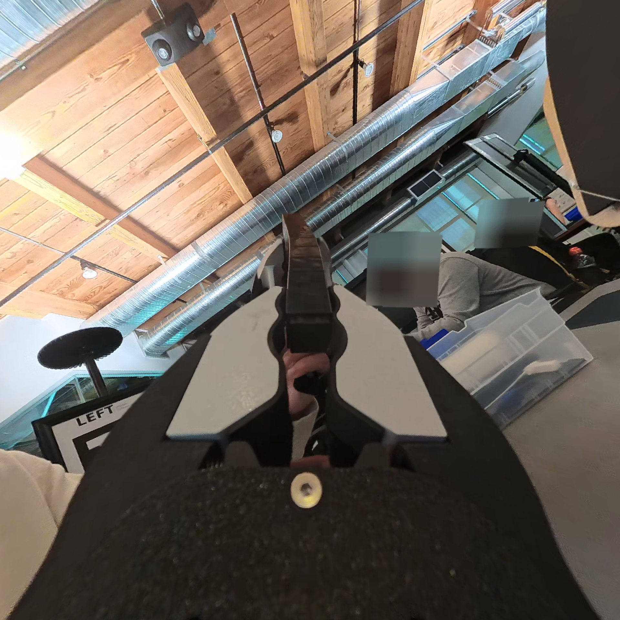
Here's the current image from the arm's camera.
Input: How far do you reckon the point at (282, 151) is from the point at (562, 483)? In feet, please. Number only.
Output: 12.5
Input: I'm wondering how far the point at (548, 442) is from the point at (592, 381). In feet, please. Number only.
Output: 0.3
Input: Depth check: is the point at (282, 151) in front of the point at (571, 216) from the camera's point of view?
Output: no
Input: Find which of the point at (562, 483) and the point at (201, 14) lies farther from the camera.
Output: point at (201, 14)
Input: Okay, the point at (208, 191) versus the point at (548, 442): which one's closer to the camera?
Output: point at (548, 442)
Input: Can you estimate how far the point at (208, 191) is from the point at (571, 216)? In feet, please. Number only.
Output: 12.1
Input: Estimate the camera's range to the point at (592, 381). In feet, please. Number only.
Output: 0.9
